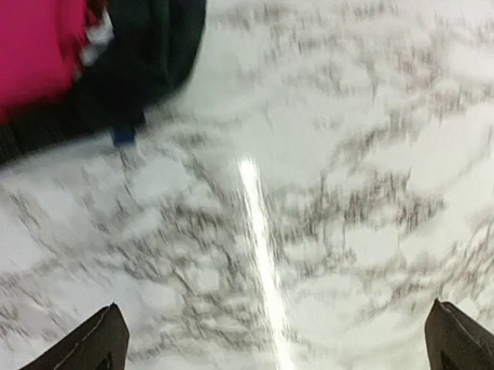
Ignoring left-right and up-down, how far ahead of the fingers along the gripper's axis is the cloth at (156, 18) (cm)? ~28.8 centimetres
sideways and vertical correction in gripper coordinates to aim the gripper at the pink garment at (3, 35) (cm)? Left: 19.8 centimetres, up: 7.2 centimetres
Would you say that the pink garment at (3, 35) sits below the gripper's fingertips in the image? No
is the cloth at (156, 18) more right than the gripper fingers No
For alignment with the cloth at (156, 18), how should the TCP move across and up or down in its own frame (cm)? Left: 11.6 centimetres, up: 5.9 centimetres
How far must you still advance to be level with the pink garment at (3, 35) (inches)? ~6.2 inches
